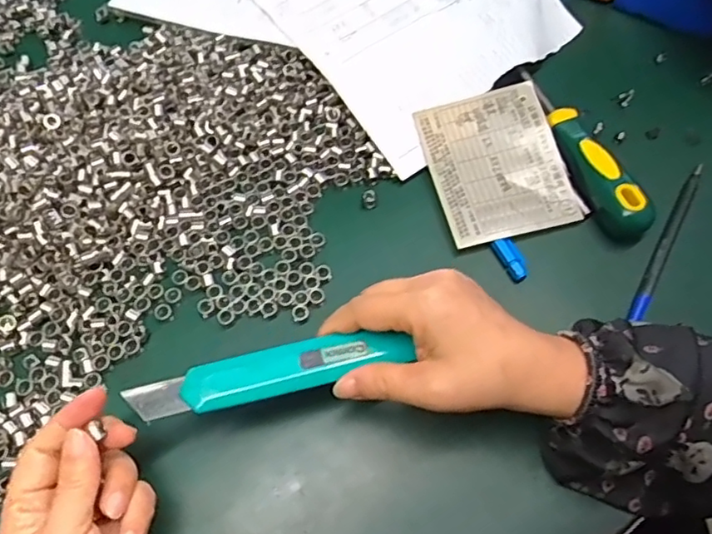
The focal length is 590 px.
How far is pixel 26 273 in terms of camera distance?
0.386m

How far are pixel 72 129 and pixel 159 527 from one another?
0.901ft

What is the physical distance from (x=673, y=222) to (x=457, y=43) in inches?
8.03

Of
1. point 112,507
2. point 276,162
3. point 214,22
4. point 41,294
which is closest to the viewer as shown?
point 112,507

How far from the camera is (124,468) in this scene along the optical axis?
305mm

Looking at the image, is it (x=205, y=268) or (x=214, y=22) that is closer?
(x=205, y=268)

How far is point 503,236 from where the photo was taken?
0.396 metres

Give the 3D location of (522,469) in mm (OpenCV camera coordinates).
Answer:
(94, 115, 336)

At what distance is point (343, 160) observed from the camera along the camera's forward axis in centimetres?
42.7

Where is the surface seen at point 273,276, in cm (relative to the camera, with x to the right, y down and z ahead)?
(-5.4, 0.6, 38.8)

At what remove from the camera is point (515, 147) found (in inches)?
16.52

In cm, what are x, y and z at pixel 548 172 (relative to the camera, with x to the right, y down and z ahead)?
(13.4, -6.6, 41.2)

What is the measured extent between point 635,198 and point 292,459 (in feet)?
0.894

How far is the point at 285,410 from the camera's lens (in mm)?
358

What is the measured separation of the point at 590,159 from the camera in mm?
406

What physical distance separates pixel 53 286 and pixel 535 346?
0.987 ft

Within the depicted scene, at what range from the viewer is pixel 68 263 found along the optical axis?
0.389 metres

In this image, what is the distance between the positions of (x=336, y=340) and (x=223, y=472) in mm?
107

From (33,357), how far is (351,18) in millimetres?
332

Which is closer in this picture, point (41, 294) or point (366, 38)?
point (41, 294)

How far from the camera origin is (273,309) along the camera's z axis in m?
0.380

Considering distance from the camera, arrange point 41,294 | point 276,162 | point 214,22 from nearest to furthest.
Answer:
point 41,294, point 276,162, point 214,22

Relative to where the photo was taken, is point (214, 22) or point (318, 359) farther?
point (214, 22)
